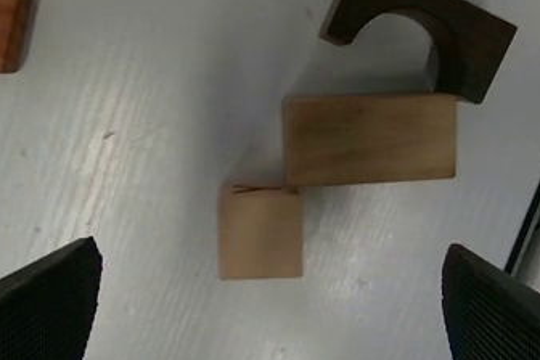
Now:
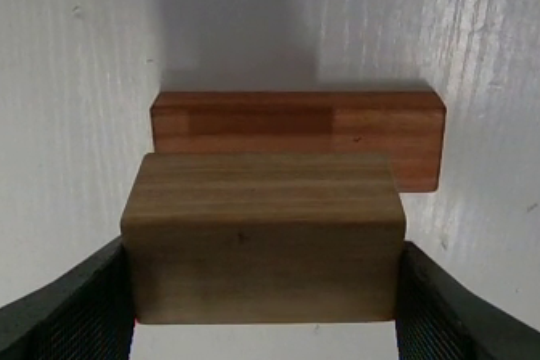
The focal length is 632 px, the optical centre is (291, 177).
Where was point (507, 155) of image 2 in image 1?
[88, 75]
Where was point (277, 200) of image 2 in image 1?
out of view
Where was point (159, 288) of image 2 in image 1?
moved
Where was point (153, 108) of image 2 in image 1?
out of view
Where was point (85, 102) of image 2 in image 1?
out of view
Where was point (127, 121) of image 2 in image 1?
out of view
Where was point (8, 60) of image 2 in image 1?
out of view
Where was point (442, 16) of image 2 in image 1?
out of view
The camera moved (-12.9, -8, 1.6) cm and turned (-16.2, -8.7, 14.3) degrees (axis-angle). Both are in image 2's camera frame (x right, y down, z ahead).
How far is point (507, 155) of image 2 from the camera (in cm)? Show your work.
Match in image 1: (88, 75)
Lens distortion: small
Corrected for the turn = (88, 75) rotated by (16.2, 8.7, -14.3) degrees = (136, -67)
Parallax in x = 136 - 507 = -371 px
Pixels from centre = 136 - 291 = -155 px
Depth = (focal length × move right - pixels from centre × move ahead) / parallax = (632 × (-12.9) - (-155) × 1.6) / (-371) = (-8152.8 - (-248)) / (-371) = -7904.8 / (-371) = 21.3 cm
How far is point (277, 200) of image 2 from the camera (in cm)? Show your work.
Match in image 1: out of view, so can't triangulate
Estimated depth ≈ 13.3 cm
